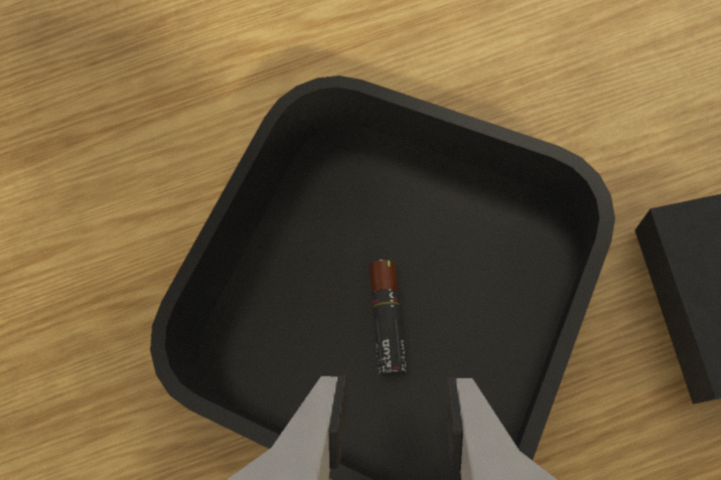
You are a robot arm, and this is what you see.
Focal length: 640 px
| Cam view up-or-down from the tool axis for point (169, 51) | up |
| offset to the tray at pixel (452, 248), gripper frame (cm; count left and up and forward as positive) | -2.2, +0.1, +10.4 |
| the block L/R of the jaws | right |
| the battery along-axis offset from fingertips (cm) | 7.8 |
